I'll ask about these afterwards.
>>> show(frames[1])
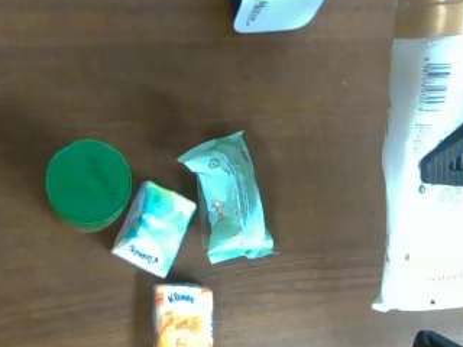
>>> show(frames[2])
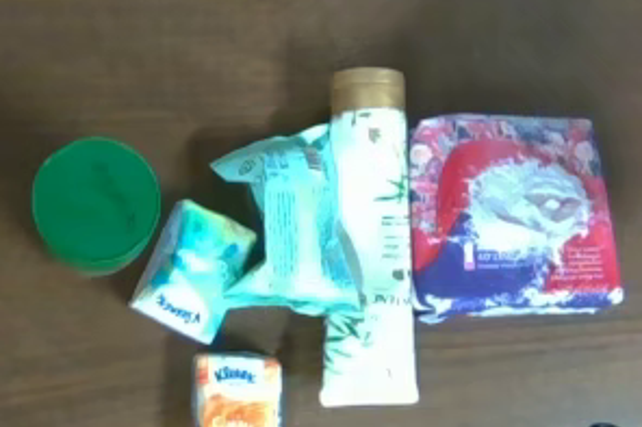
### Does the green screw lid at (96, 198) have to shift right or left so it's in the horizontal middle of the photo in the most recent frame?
Right.

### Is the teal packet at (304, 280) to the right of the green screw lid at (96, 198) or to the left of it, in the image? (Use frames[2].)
Right.

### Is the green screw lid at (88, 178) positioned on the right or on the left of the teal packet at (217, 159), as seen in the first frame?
Left.

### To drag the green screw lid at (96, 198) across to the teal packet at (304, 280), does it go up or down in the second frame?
Down.

